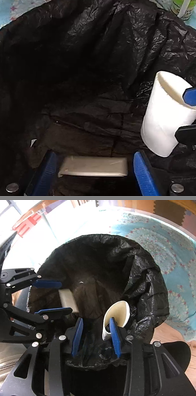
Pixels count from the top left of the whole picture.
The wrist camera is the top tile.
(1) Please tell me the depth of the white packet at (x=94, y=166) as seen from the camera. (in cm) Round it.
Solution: ~12 cm
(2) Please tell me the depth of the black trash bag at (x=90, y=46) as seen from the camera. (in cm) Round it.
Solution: ~17 cm
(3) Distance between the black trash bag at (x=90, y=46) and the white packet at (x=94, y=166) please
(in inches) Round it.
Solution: ~5 in
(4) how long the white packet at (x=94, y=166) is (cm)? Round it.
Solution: ~5 cm
